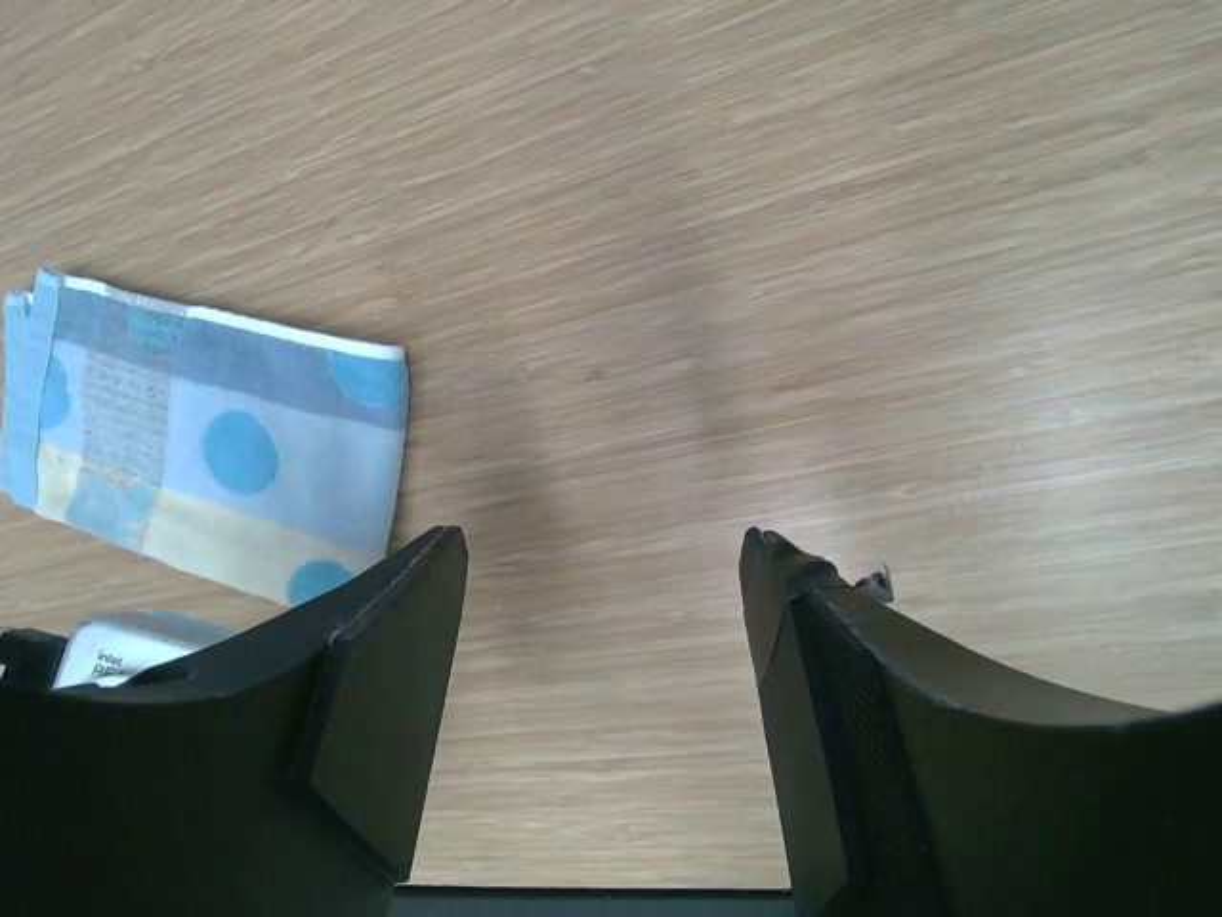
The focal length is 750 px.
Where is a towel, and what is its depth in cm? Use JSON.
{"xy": [222, 444], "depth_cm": 37.7}
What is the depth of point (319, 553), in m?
0.369
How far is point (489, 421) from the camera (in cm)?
34.7
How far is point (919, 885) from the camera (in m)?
0.071
